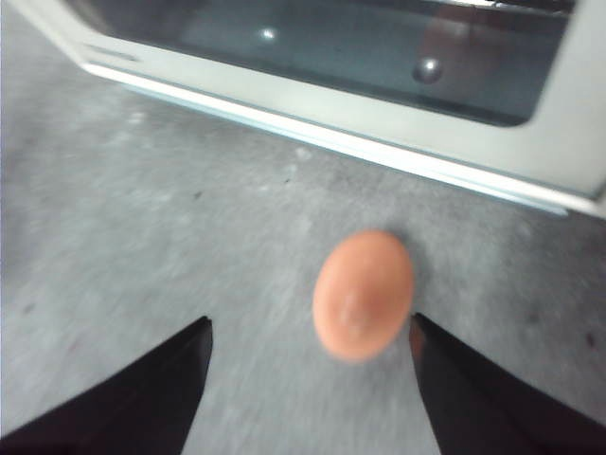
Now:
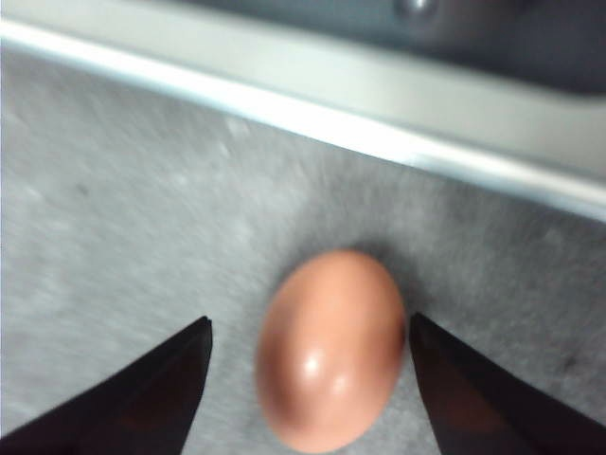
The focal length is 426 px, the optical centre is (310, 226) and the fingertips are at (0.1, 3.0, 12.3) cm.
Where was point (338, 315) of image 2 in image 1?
[367, 270]
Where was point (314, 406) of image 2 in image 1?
[350, 326]
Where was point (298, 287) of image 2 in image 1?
[339, 259]
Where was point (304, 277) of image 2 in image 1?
[343, 252]
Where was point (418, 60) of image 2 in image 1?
[430, 108]
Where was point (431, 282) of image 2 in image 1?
[436, 260]
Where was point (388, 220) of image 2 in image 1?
[407, 217]
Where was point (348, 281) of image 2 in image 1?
[375, 249]
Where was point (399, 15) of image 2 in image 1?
[416, 79]
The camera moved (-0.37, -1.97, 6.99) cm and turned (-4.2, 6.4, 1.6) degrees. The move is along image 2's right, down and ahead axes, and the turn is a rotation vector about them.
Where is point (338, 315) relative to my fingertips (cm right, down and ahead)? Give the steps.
Same point in image 1: (367, 270)
Lens distortion: small
Corrected for the turn = (367, 270) rotated by (4.2, -6.4, -1.6) degrees = (320, 237)
Disparity in y = 237 - 315 = -78 px
Pixels from centre = 237 - 226 = 11 px
Depth = (focal length · move down - pixels from centre · move ahead) / disparity = (426 · (-1.97) - 11 · 6.99) / (-78) = (-839.22 - 76.89) / (-78) = -916.11 / (-78) = 11.7 cm
Right of the camera = (x - centre x) · depth / focal length = (338 - 310) · 11.7 / 426 = 0.8 cm
Down from the camera = (y - centre y) · depth / focal length = (315 - 226) · 11.7 / 426 = 2.4 cm
From the fingertips = (right, down, depth) - fingertips = (0.8, 2.4, 11.7) - (0.1, 3.0, 12.3) = (0.7, -0.6, -0.6) cm
Would closing now pinch that exact spot? yes
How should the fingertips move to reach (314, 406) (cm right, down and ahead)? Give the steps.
Same point in image 1: (350, 326)
Lens distortion: small
Corrected for the turn = (350, 326) rotated by (4.2, -6.4, -1.6) degrees = (304, 293)
Disparity in y = 293 - 406 = -113 px
Pixels from centre = 293 - 226 = 67 px
Depth = (focal length · move down - pixels from centre · move ahead) / disparity = (426 · (-1.97) - 67 · 6.99) / (-113) = (-839.22 - 468.33) / (-113) = -1307.55 / (-113) = 11.6 cm
Right of the camera = (x - centre x) · depth / focal length = (314 - 310) · 11.6 / 426 = 0.1 cm
Down from the camera = (y - centre y) · depth / focal length = (406 - 226) · 11.6 / 426 = 4.9 cm
From the fingertips = (right, down, depth) - fingertips = (0.1, 4.9, 11.6) - (0.1, 3.0, 12.3) = (0.0, 1.9, -0.7) cm
Would closing now pinch that exact spot? maybe
